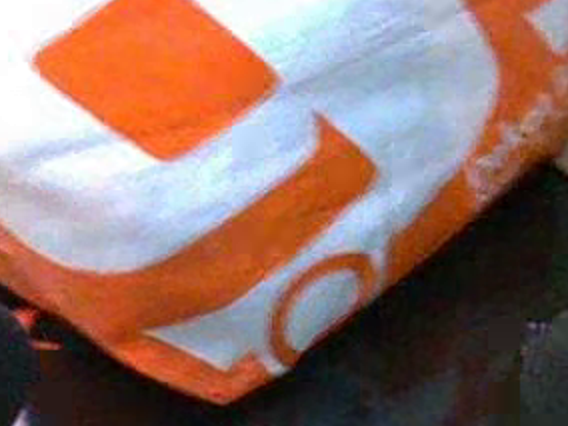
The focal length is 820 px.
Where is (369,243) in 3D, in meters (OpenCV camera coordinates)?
(0.034, 0.013, 0.334)

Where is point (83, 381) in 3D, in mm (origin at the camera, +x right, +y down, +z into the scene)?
(-91, 76, 356)

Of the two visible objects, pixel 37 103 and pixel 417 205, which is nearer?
pixel 37 103

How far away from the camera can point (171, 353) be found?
31.9cm

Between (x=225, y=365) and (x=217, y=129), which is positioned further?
(x=225, y=365)

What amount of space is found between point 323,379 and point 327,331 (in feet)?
0.075

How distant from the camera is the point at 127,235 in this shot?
283 mm

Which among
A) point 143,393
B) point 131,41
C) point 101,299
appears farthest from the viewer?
point 143,393

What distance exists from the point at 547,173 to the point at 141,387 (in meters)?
0.248

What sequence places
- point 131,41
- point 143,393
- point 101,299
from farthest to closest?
1. point 143,393
2. point 101,299
3. point 131,41

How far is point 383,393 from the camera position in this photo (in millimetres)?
346

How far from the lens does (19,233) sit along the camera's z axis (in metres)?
0.292

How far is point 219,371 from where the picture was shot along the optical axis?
0.328 meters

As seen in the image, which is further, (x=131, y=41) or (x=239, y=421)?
(x=239, y=421)

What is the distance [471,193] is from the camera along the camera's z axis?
37.1 centimetres

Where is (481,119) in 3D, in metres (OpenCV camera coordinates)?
(0.081, -0.038, 0.351)

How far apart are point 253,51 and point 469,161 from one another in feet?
0.423

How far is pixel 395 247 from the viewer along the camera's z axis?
13.66 inches

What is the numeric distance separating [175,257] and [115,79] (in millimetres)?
69

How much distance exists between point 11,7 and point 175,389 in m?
0.161

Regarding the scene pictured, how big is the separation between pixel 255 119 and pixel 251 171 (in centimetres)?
1.9

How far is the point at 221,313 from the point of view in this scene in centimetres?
31.2

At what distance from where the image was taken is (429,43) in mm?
309
